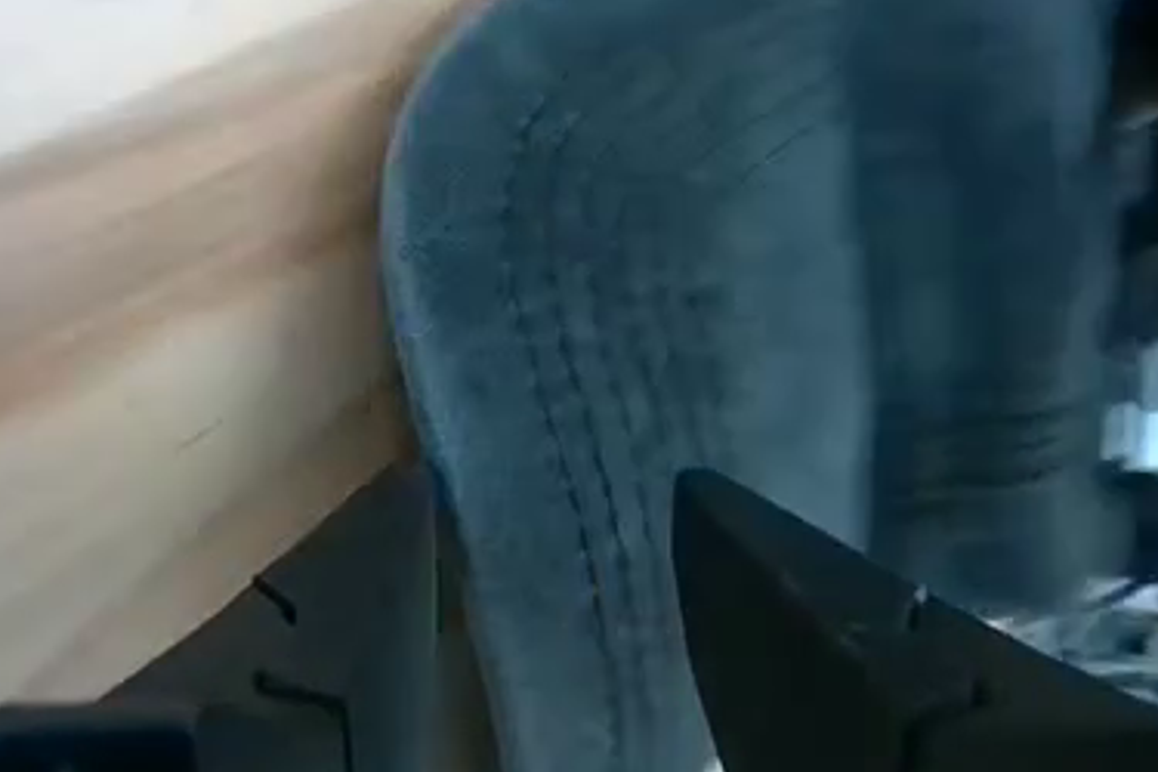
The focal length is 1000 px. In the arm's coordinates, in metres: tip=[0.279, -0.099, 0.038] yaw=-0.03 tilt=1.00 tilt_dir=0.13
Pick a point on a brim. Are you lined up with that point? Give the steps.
Brim: at (545, 436)
Where the gripper would land, going straight down: (257, 433)
Gap right in the picture ≈ 0.025 m
Gap up in the picture ≈ -0.003 m
Picture right, in the arm's axes = (cos(yaw), sin(yaw)) = (cos(-0.03), sin(-0.03)) = (1.000, -0.030)
Picture up, in the arm's axes = (-sin(yaw), cos(yaw)) = (0.030, 1.000)
Move = gap right * picture right + gap up * picture up = 0.025 * (1.000, -0.030) + (-0.003) * (0.030, 1.000) = (0.025, -0.004) m
Goal = tip + move = (0.279, -0.099) + (0.025, -0.004) = (0.304, -0.103) m
Distance to move = sqrt(0.025^2 + (-0.004)^2) = 0.025 m
Lined up (within 0.02 m)? 0.025 >= 0.02, so no
